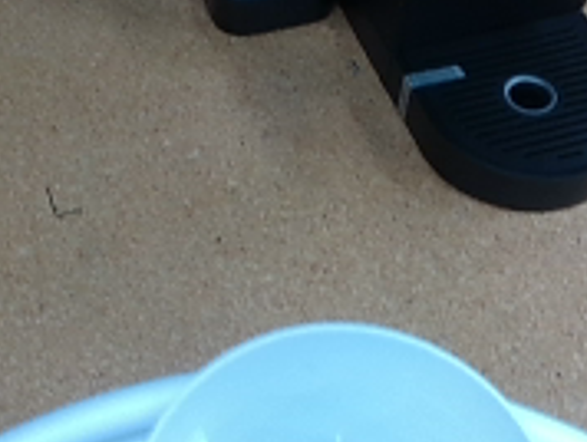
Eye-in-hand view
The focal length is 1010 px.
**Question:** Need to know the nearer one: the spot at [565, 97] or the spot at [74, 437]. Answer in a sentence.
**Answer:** It looks like the spot at [74, 437] is nearer.

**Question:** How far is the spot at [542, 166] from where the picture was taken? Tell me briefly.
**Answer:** About 517 mm from the camera.

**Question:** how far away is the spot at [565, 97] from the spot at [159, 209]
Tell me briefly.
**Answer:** 225 mm or so.

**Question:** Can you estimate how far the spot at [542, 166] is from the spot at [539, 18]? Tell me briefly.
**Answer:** Looks like 107 mm.

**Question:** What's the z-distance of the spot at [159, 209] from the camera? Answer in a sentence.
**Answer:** That's 525 mm.

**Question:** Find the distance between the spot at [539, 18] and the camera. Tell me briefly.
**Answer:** Close to 578 mm.

